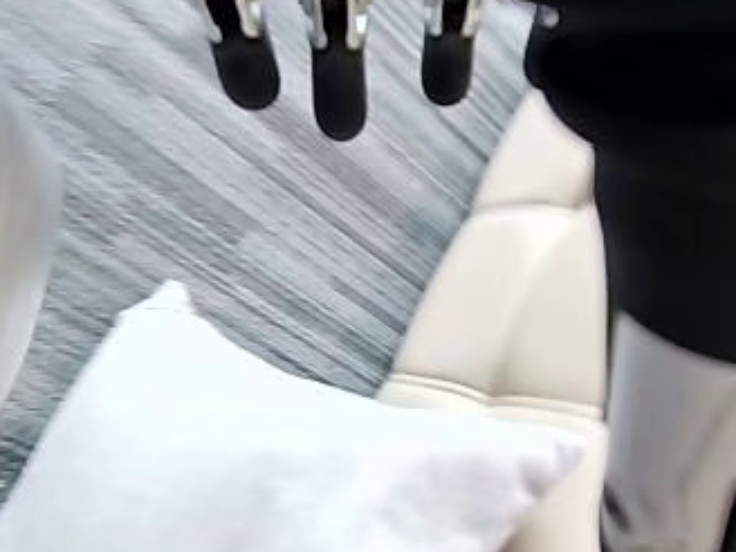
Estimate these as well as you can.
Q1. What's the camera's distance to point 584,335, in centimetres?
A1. Roughly 49.7 cm

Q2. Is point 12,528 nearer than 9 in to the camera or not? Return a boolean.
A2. False

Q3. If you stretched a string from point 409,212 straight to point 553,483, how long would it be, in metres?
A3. Roughly 0.428 m

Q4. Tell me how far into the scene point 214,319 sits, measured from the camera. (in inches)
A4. Roughly 26.0 in

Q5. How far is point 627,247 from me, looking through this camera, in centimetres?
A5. Roughly 7.0 cm

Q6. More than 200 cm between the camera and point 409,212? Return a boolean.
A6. False

